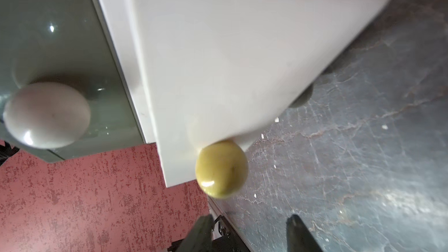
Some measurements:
1. Compute the distance along the gripper's forward axis from the finger tips to the white knob. Give it in inches. Leave out the unit.
0.4
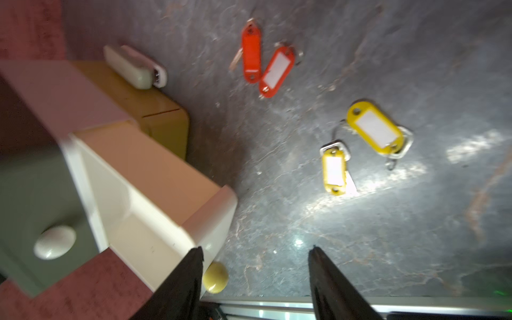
2. Compute the distance along the gripper's forward axis from the finger tips to the yellow keys seen at (x=374, y=128). Give it in inches. Leave out the unit.
3.3
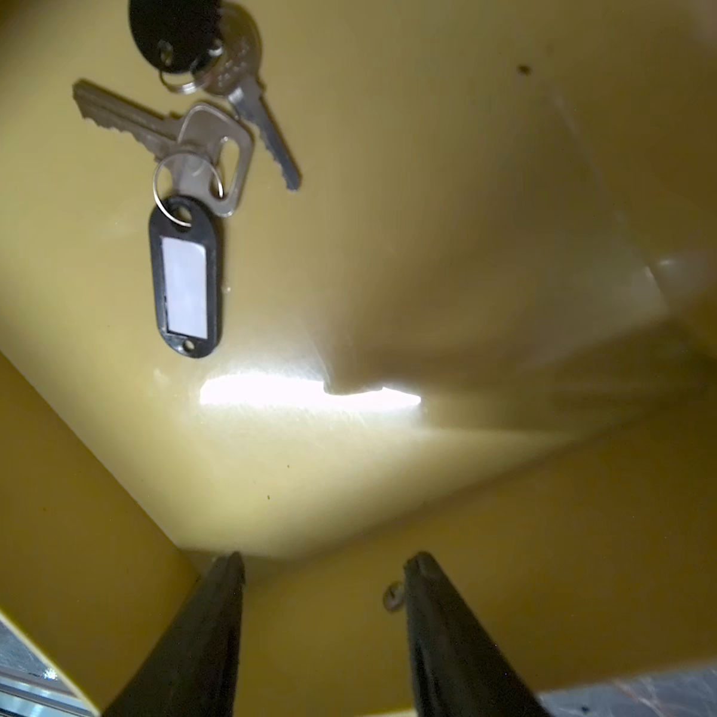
3. Compute the distance along the gripper's forward axis from the finger tips to the open yellow drawer seen at (x=435, y=248). Give it in inches. Leave out the unit.
1.8
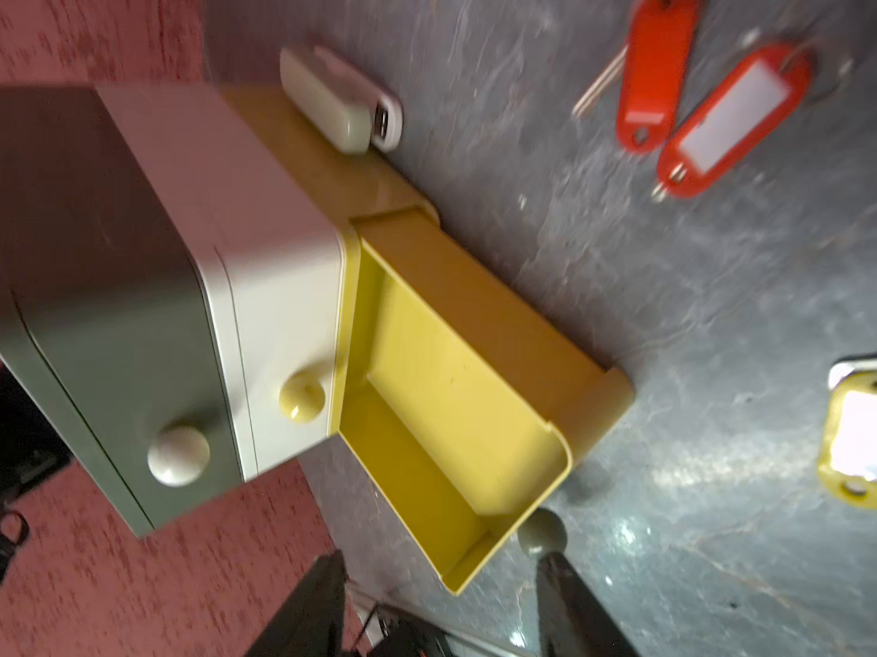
4. Compute the distance along the gripper's forward axis from the finger tips to the yellow key tag seen at (x=870, y=441). Give it in inches. Leave out the unit.
1.8
